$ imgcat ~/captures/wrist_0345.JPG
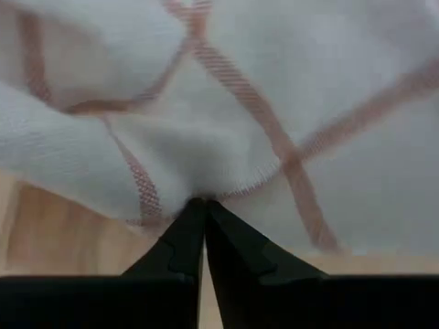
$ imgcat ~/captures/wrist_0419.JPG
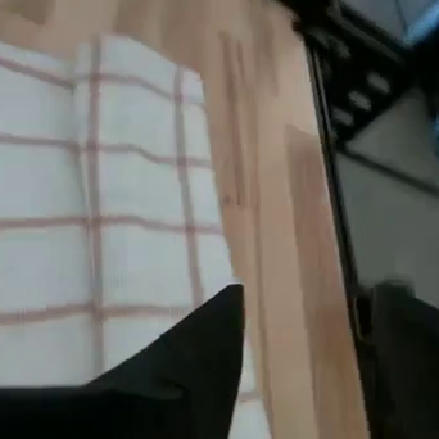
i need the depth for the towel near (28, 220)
Close to 0.250 meters.

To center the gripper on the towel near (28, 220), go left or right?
left

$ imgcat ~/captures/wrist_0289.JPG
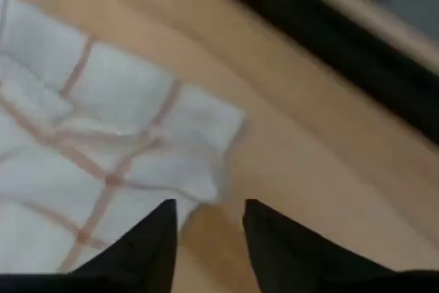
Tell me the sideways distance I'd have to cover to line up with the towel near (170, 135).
Roughly 0.022 meters to the left.

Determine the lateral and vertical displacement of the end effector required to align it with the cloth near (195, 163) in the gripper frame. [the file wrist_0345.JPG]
Needs 0.004 meters to the left and 0.021 meters up to point at the cloth near (195, 163).

